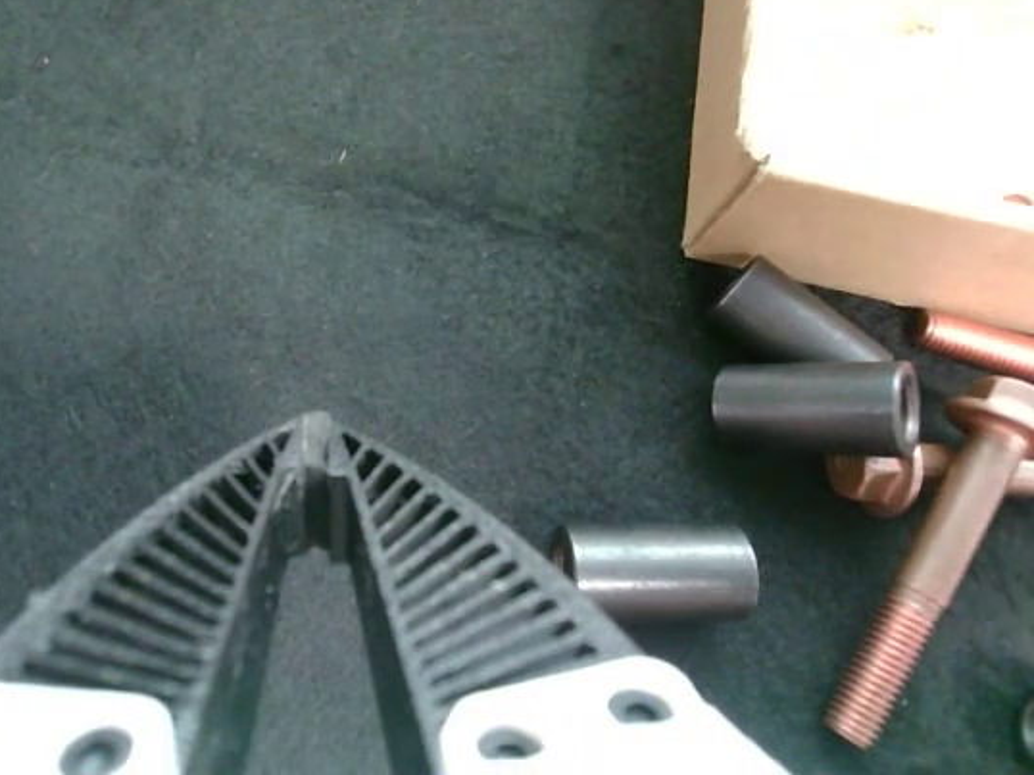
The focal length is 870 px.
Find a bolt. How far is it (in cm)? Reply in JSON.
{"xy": [929, 593], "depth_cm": 17.3}
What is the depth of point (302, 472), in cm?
12.0
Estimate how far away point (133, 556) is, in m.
0.098
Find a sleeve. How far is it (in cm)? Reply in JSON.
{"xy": [654, 568], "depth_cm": 17.5}
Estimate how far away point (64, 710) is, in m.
0.075
